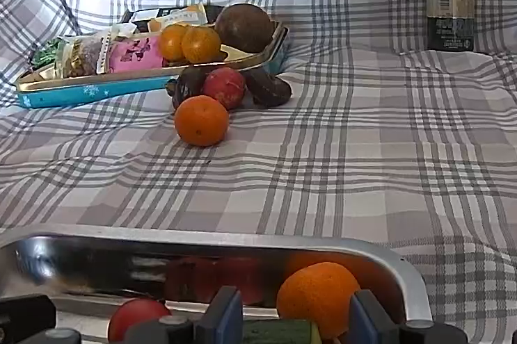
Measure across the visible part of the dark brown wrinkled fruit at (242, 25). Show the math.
Real size: about 6.2 cm
Edges: (219, 17), (272, 36)
Size in the image = sqrt((272 - 219)^2 + (36 - 17)^2) = 56 px
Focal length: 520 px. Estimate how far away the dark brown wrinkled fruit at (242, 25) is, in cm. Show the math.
Distance from the camera = focal length * real size / size in the image = 520 * 6.2 / 56 = 57.6 cm
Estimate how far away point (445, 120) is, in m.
0.42
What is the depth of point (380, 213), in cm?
30.6
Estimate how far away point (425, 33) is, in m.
0.63
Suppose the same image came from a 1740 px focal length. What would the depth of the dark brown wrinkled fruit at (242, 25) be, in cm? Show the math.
Distance from the camera = focal length * real size / size in the image = 1740 * 6.2 / 56 = 192.6 cm
